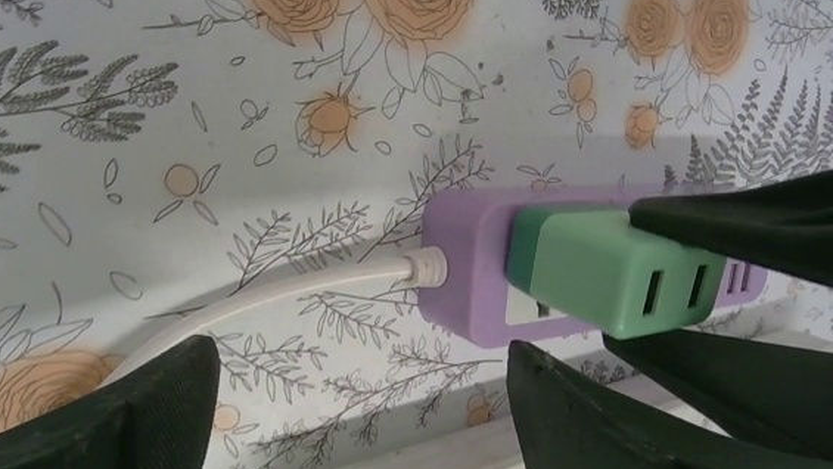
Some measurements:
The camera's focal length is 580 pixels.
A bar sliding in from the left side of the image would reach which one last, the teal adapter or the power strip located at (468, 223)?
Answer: the teal adapter
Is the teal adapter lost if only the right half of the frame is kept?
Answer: no
